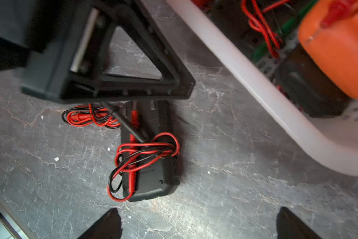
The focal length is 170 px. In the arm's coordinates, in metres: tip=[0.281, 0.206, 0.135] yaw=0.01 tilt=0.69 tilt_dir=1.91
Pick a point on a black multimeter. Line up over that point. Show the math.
Black multimeter: pixel (150, 167)
Spot straight below the gripper: (223, 184)
Offset right in the image ≈ -0.076 m
Offset up in the image ≈ 0.020 m
Image right, in the arm's axes = (cos(yaw), sin(yaw)) = (cos(0.01), sin(0.01)) = (1.000, 0.010)
Image up, in the arm's axes = (-sin(yaw), cos(yaw)) = (-0.010, 1.000)
Move = offset right · image right + offset up · image up = -0.076 · (1.000, 0.010) + 0.020 · (-0.010, 1.000) = (-0.076, 0.019) m
Goal = tip + move = (0.281, 0.206) + (-0.076, 0.019) = (0.205, 0.225) m
Distance to move = √((-0.076)² + 0.019²) = 0.078 m
Lined up already (within 0.02 m)? 0.078 ≥ 0.02, so no
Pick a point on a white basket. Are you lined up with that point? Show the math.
White basket: pixel (258, 85)
Spot straight below the gripper: (223, 184)
Offset right in the image ≈ 0.038 m
Offset up in the image ≈ 0.074 m
Image right, in the arm's axes = (cos(yaw), sin(yaw)) = (cos(0.01), sin(0.01)) = (1.000, 0.010)
Image up, in the arm's axes = (-sin(yaw), cos(yaw)) = (-0.010, 1.000)
Move = offset right · image right + offset up · image up = 0.038 · (1.000, 0.010) + 0.074 · (-0.010, 1.000) = (0.037, 0.074) m
Goal = tip + move = (0.281, 0.206) + (0.037, 0.074) = (0.318, 0.280) m
Distance to move = √(0.037² + 0.074²) = 0.083 m
Lined up (within 0.02 m)? 0.083 ≥ 0.02, so no
